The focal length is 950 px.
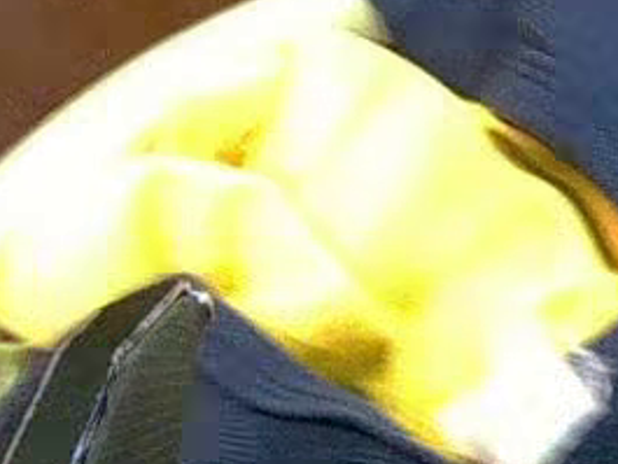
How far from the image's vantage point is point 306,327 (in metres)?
0.148

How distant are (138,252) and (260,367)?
4.0 centimetres

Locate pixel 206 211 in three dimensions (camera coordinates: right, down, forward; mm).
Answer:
(-17, -4, 162)

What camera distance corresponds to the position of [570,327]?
5.01 inches

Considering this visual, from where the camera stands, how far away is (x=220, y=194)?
0.532ft

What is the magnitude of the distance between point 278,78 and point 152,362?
0.108m

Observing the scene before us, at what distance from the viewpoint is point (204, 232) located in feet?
0.528

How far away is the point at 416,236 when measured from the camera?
0.504ft

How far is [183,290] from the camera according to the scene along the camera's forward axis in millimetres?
106

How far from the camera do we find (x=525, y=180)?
152 millimetres

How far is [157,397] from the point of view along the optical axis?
0.311 feet

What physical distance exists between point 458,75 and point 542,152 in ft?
0.100

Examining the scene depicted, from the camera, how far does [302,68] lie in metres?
0.185

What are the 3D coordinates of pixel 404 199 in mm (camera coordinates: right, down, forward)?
(16, -5, 157)

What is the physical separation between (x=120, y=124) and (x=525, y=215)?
8.6 centimetres

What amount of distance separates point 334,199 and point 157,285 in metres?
0.063

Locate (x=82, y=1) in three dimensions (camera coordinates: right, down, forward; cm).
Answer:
(-8.4, -8.6, 36.4)

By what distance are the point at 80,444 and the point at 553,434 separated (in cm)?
5.9
